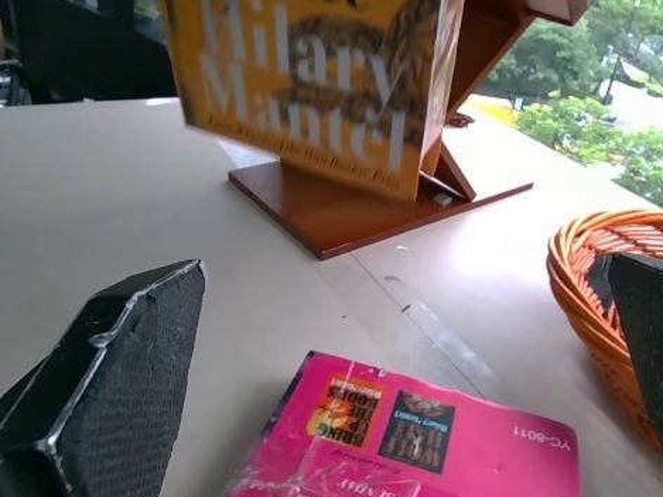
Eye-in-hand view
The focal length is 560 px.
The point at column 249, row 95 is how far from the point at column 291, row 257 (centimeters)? 16.9
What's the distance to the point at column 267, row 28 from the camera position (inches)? 11.1
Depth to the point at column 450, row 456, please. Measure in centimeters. 28.0
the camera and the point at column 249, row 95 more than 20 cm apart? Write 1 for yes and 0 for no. 1
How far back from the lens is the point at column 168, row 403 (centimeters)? 8.7
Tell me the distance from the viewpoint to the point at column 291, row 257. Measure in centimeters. 45.9
